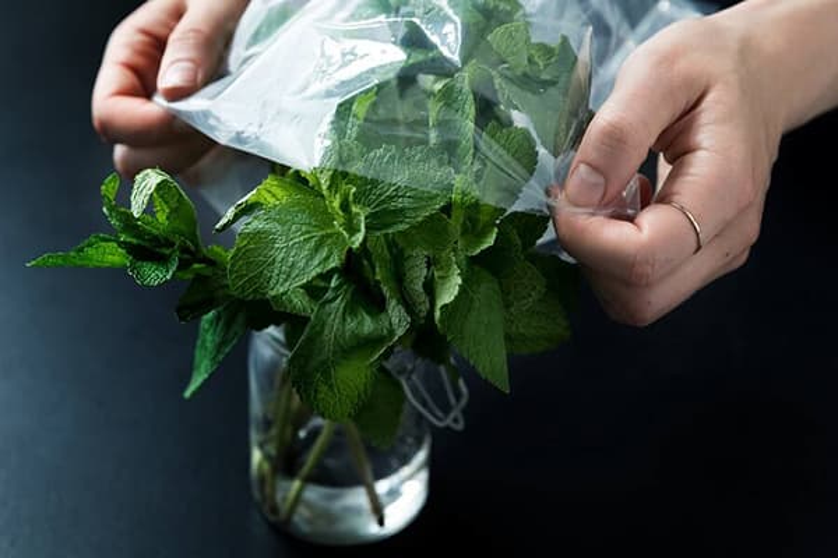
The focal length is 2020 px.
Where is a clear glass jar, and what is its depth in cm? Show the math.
Position in the image: (327, 462)
Endpoints: (249, 367), (405, 526)
Apparent size = √((405 − 249)² + (526 − 367)²) = 223 px
True size ≈ 10.3 cm
Distance from the camera = focal length × true size / apparent size = 2020 × 10.3 / 223 = 93.3 cm
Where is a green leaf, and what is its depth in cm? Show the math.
Position in the image: (340, 352)
Endpoints: (321, 415), (358, 289)
Apparent size = √((358 − 321)² + (415 − 289)²) = 131 px
True size ≈ 5.1 cm
Distance from the camera = focal length × true size / apparent size = 2020 × 5.1 / 131 = 78.6 cm
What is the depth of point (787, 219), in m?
1.118
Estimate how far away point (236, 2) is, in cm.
97.0
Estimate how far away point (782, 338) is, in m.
1.047
